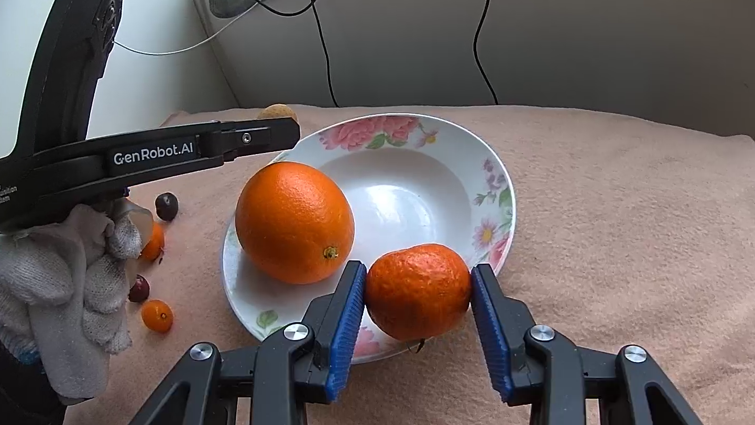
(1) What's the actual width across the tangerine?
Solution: 38 millimeters.
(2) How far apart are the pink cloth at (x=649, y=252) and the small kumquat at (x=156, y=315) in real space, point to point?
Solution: 329 millimeters.
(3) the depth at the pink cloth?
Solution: 159 millimeters.
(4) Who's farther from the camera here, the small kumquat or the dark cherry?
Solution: The dark cherry.
